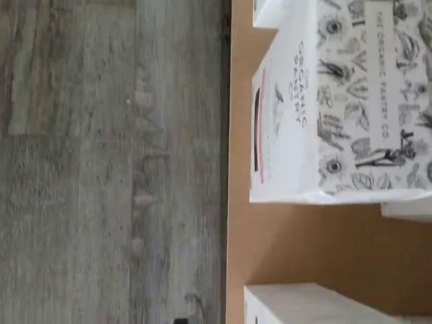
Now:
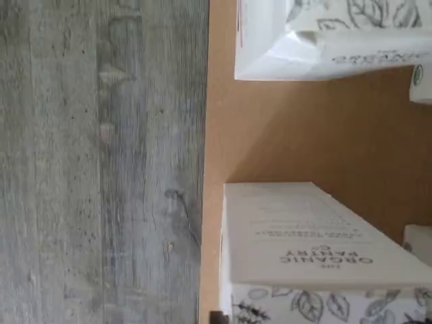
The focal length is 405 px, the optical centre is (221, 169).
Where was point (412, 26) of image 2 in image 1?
[387, 188]
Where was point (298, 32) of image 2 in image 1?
[325, 191]
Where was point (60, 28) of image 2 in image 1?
[104, 163]
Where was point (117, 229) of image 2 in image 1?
out of view
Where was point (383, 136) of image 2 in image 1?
[364, 243]
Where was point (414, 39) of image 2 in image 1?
[388, 194]
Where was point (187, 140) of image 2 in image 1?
[204, 249]
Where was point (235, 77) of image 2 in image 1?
[250, 201]
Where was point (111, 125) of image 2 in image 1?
[141, 239]
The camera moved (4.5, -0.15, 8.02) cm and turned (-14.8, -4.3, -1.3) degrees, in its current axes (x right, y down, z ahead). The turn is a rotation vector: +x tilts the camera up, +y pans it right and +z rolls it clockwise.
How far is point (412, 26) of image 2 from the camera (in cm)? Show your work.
In image 1: (387, 188)
Lens distortion: small
With the camera's turn undone = (387, 188) rotated by (14.8, 4.3, 1.3) degrees = (428, 85)
Disparity in y = 85 - 26 = 59 px
Pixels from centre = 85 - 169 = -84 px
Depth = (focal length · move down - pixels from centre · move ahead) / disparity = (405 · (-0.15) - (-84) · 8.02) / 59 = (-60.75 - (-673.68)) / 59 = 612.93 / 59 = 10.4 cm
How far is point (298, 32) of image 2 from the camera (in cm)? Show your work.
In image 1: (325, 191)
Lens distortion: small
With the camera's turn undone = (325, 191) rotated by (14.8, 4.3, 1.3) degrees = (361, 87)
Disparity in x = 361 - 298 = 63 px
Pixels from centre = 361 - 221 = 140 px
Depth = (focal length · move right - pixels from centre · move ahead) / disparity = (405 · 4.5 - 140 · 8.02) / 63 = (1822.5 - 1122.8) / 63 = 699.7 / 63 = 11.1 cm
